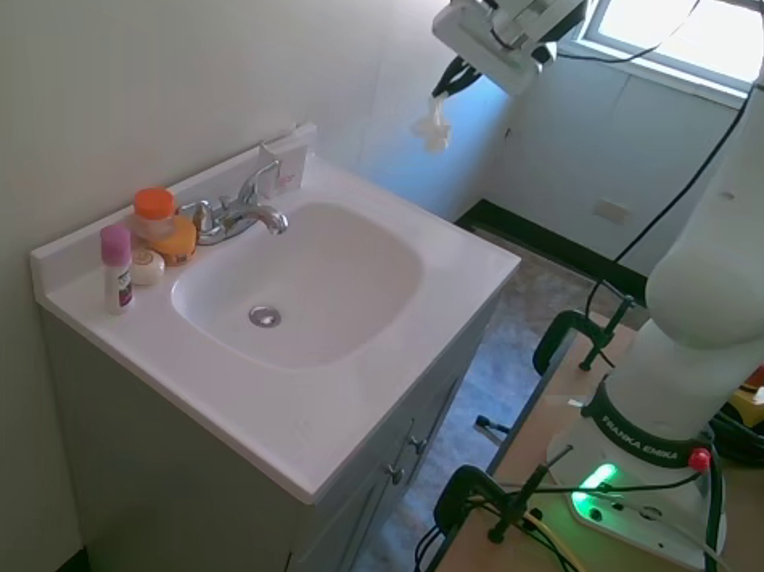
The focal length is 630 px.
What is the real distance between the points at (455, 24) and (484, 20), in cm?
4.5
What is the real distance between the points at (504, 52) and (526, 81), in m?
0.065
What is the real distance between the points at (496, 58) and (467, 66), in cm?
5.0
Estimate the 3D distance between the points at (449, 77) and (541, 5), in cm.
25.5
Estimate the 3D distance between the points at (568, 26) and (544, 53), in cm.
14.1
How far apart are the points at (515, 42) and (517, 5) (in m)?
0.130
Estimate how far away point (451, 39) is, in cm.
103.2
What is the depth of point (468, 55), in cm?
104.6
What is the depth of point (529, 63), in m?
1.022
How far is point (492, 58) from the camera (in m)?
1.041
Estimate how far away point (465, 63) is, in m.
1.067
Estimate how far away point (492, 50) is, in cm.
103.2
